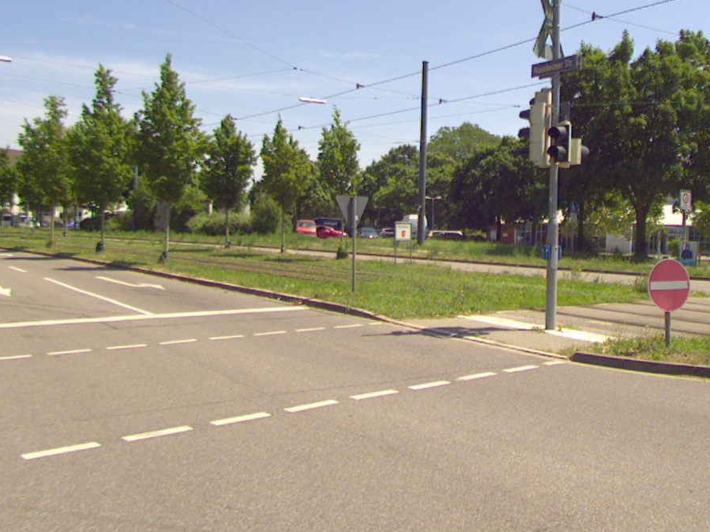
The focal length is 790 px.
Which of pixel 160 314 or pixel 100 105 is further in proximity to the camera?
pixel 100 105

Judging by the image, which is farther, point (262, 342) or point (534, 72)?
point (534, 72)

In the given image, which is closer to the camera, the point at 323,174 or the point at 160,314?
the point at 160,314

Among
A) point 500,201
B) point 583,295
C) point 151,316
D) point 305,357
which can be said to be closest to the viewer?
point 305,357

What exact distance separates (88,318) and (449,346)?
6.43 m

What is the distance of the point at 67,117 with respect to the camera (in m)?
38.5

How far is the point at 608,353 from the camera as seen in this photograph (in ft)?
29.2

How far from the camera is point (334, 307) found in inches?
579

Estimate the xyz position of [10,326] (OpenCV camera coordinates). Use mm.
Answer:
(-5173, 860, 12341)

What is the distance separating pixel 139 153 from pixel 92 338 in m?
16.4

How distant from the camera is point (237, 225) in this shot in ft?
214

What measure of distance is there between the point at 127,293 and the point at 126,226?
61946mm

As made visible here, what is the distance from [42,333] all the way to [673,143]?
3574cm

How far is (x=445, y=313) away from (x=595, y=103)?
3326 centimetres

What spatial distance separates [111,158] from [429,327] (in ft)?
78.5

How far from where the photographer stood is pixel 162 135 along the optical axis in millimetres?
26140

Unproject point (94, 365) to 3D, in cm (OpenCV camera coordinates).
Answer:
(-279, 103, 875)

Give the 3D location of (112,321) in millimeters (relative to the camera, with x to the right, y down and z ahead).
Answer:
(-3795, 836, 12775)

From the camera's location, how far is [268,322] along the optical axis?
12642mm

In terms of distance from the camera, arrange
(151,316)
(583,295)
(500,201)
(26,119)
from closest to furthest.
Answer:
1. (151,316)
2. (583,295)
3. (26,119)
4. (500,201)

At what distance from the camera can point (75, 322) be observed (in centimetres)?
1253

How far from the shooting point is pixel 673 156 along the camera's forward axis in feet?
130

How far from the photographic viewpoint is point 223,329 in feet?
38.9
